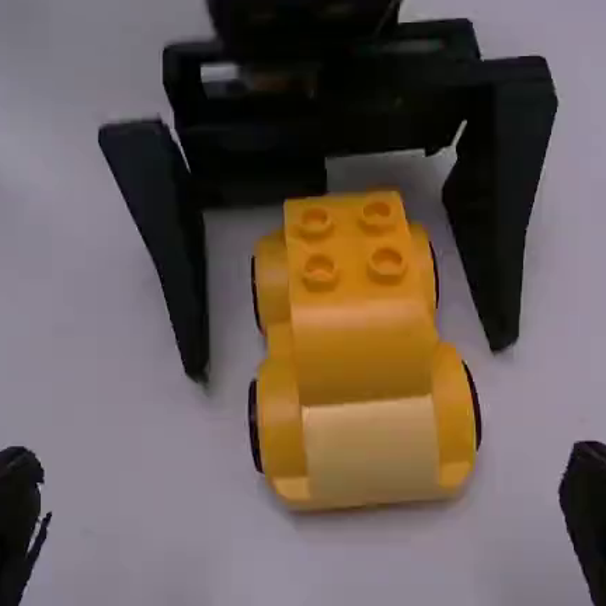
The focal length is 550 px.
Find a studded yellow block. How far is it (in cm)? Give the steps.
Position in the image: (365, 413)
Edges: (344, 196), (371, 503)
Size in pixels = √((371 - 344)² + (503 - 196)²) = 308 px
Actual size ≈ 7.9 cm
Depth = focal length · actual size / size in pixels = 550 · 7.9 / 308 = 14.1 cm
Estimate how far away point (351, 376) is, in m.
0.127
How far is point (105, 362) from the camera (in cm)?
18.4
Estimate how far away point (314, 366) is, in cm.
12.6
